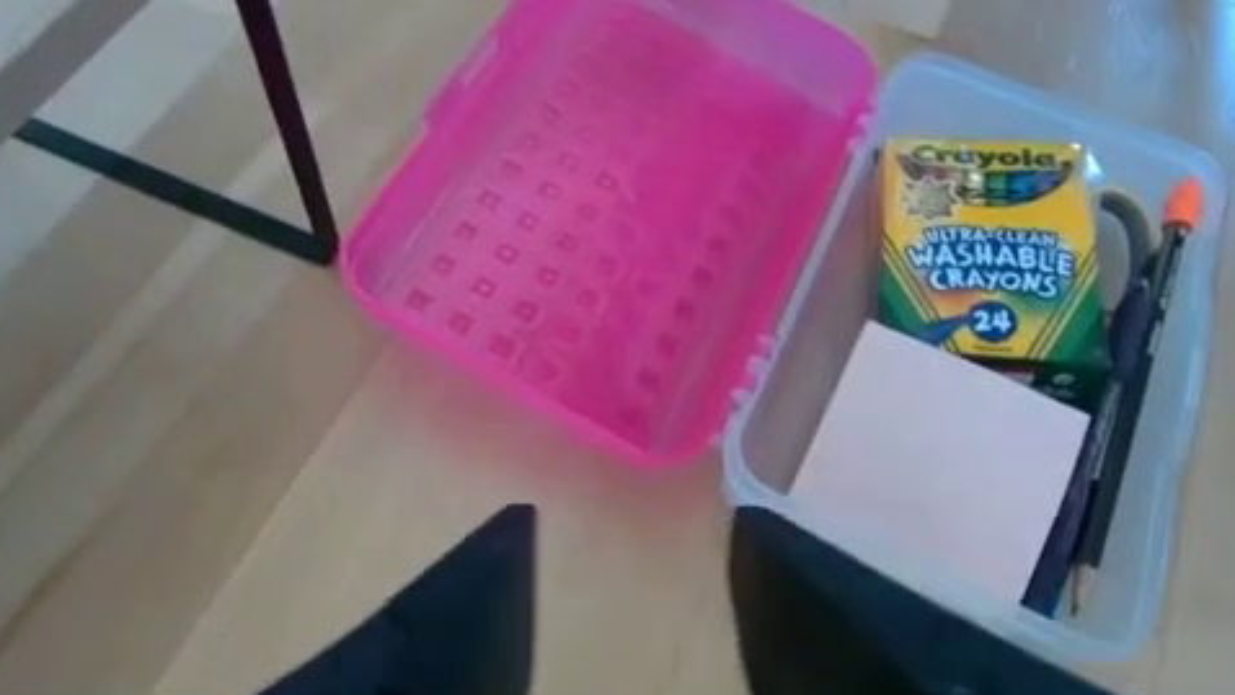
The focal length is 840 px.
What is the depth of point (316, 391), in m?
0.294
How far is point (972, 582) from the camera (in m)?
0.256
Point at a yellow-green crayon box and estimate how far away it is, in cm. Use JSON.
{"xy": [983, 244], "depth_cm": 29.5}
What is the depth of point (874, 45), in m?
0.394
